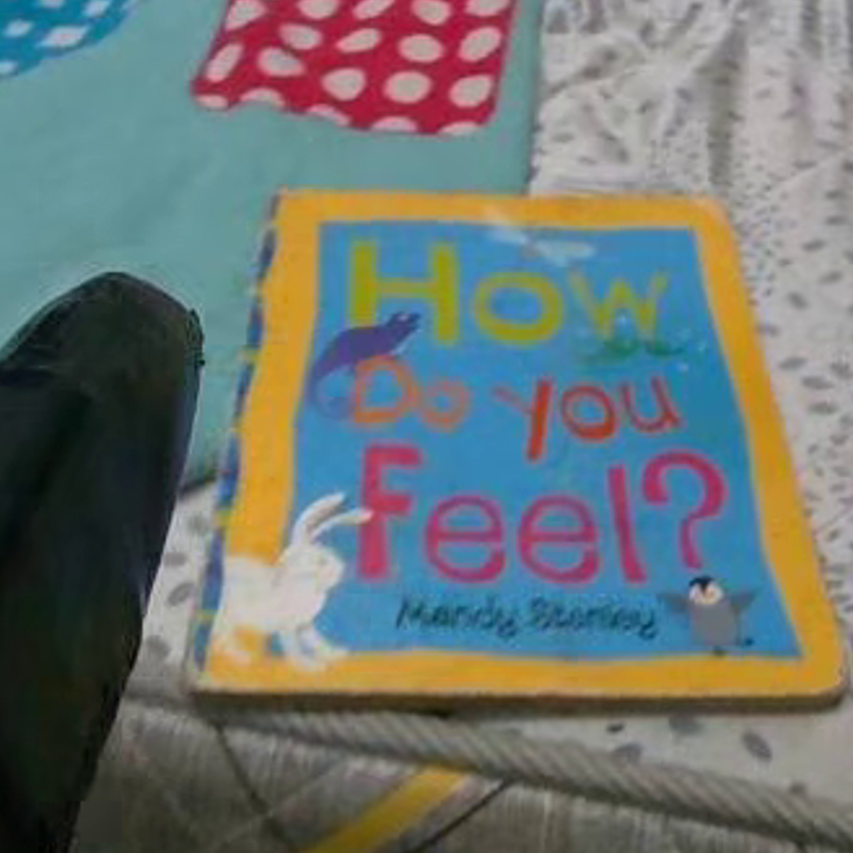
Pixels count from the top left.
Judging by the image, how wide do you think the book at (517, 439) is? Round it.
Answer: 0.17 metres
